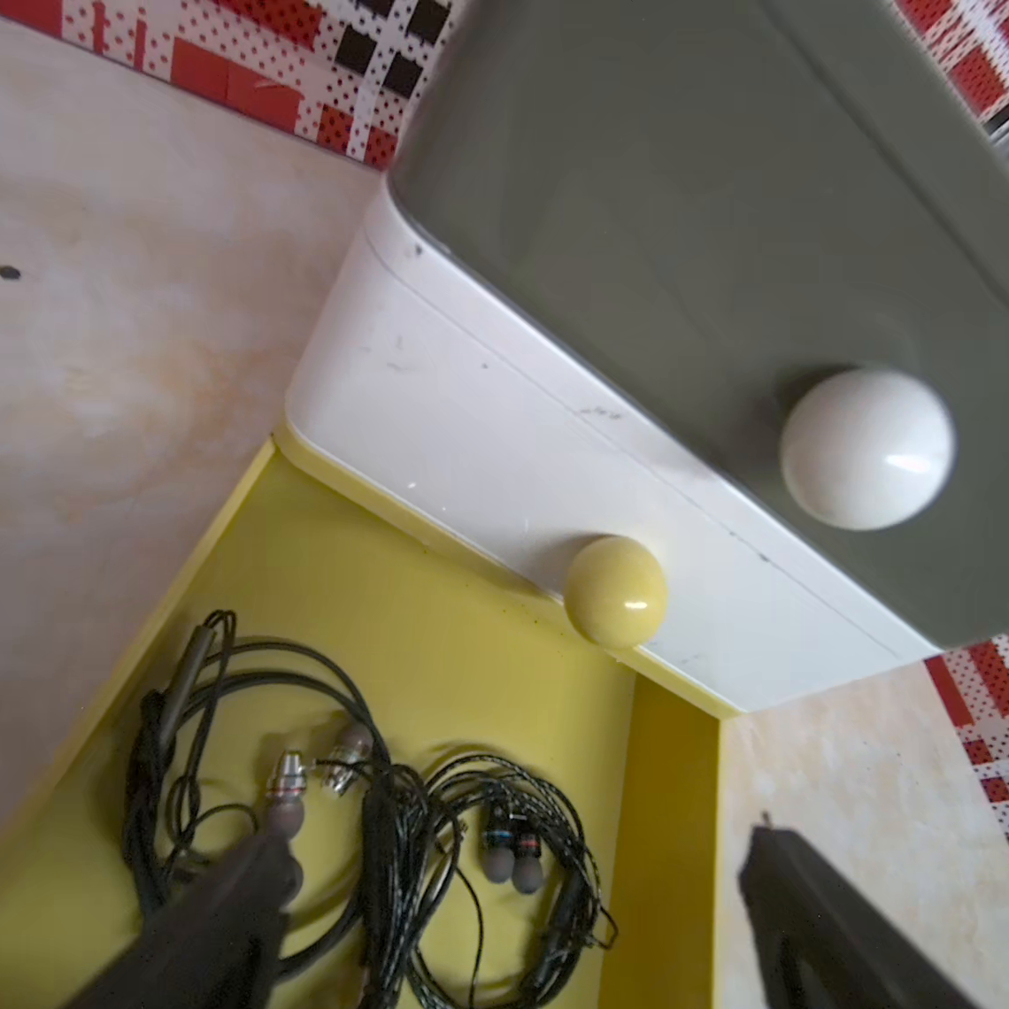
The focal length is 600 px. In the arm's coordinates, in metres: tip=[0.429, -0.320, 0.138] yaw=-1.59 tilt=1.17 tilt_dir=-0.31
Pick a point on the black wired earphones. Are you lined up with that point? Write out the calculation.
Black wired earphones: at (439, 874)
Where the gripper would land if it went straight down: (284, 912)
Error right in the picture: about 0.046 m
Error up in the picture: about 0.012 m
Picture right, in the arm's axes = (cos(yaw), sin(yaw)) = (cos(-1.59), sin(-1.59)) = (-0.019, -1.000)
Picture up, in the arm's axes = (-sin(yaw), cos(yaw)) = (1.000, -0.019)
Move = error right * picture right + error up * picture up = 0.046 * (-0.019, -1.000) + 0.012 * (1.000, -0.019) = (0.011, -0.046) m
Goal = tip + move = (0.429, -0.320) + (0.011, -0.046) = (0.440, -0.366) m
Distance to move = sqrt(0.011^2 + (-0.046)^2) = 0.047 m
Lined up (within 0.02 m)? 0.047 >= 0.02, so no
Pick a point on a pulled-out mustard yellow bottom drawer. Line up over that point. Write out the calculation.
Pulled-out mustard yellow bottom drawer: at (669, 828)
Where the gripper would land if it went straight down: (284, 912)
Error right in the picture: about 0.130 m
Error up in the picture: about 0.030 m
Picture right, in the arm's axes = (cos(yaw), sin(yaw)) = (cos(-1.59), sin(-1.59)) = (-0.019, -1.000)
Picture up, in the arm's axes = (-sin(yaw), cos(yaw)) = (1.000, -0.019)
Move = error right * picture right + error up * picture up = 0.130 * (-0.019, -1.000) + 0.030 * (1.000, -0.019) = (0.028, -0.131) m
Goal = tip + move = (0.429, -0.320) + (0.028, -0.131) = (0.457, -0.451) m
Distance to move = sqrt(0.028^2 + (-0.131)^2) = 0.134 m
Lined up to begin with (within 0.02 m)? 0.134 >= 0.02, so no
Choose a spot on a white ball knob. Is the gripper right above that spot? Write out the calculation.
White ball knob: at (866, 450)
Where the gripper would land if it went straight down: (284, 912)
Error right in the picture: about 0.038 m
Error up in the picture: about 0.060 m
Picture right, in the arm's axes = (cos(yaw), sin(yaw)) = (cos(-1.59), sin(-1.59)) = (-0.019, -1.000)
Picture up, in the arm's axes = (-sin(yaw), cos(yaw)) = (1.000, -0.019)
Move = error right * picture right + error up * picture up = 0.038 * (-0.019, -1.000) + 0.060 * (1.000, -0.019) = (0.059, -0.039) m
Goal = tip + move = (0.429, -0.320) + (0.059, -0.039) = (0.488, -0.359) m
Distance to move = sqrt(0.059^2 + (-0.039)^2) = 0.071 m
Lined up (within 0.02 m)? 0.071 >= 0.02, so no
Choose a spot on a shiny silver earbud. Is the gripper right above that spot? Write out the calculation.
Shiny silver earbud: at (287, 781)
Where the gripper would land if it went straight down: (284, 912)
Error right in the picture: about -0.009 m
Error up in the picture: about 0.033 m
Picture right, in the arm's axes = (cos(yaw), sin(yaw)) = (cos(-1.59), sin(-1.59)) = (-0.019, -1.000)
Picture up, in the arm's axes = (-sin(yaw), cos(yaw)) = (1.000, -0.019)
Move = error right * picture right + error up * picture up = -0.009 * (-0.019, -1.000) + 0.033 * (1.000, -0.019) = (0.033, 0.008) m
Goal = tip + move = (0.429, -0.320) + (0.033, 0.008) = (0.462, -0.312) m
Distance to move = sqrt(0.033^2 + 0.008^2) = 0.034 m
Lined up (within 0.02 m)? 0.034 >= 0.02, so no
